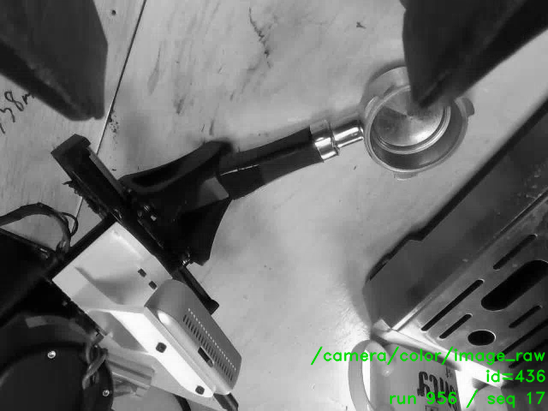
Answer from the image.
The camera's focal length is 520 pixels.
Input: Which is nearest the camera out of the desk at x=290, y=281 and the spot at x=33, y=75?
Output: Out of the desk at x=290, y=281 and the spot at x=33, y=75, closest to the camera is the spot at x=33, y=75.
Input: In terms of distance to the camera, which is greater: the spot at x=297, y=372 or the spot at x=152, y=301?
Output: Between the spot at x=297, y=372 and the spot at x=152, y=301, the greater distance from the camera belongs to the spot at x=297, y=372.
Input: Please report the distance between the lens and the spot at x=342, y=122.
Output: From the lens, the spot at x=342, y=122 is about 340 millimeters away.
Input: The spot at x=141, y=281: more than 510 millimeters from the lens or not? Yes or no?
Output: No
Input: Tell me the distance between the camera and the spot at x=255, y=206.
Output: Along the camera's viewing axis, the spot at x=255, y=206 is 415 millimeters out.
